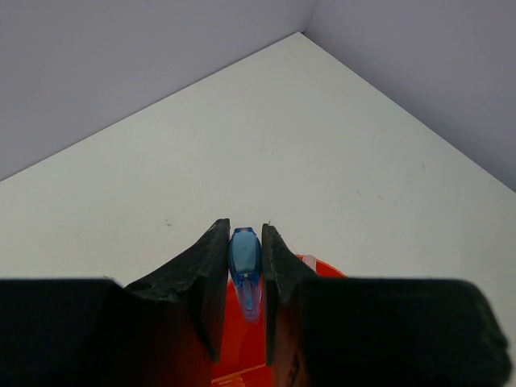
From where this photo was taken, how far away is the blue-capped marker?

It's about 13.0 centimetres away.

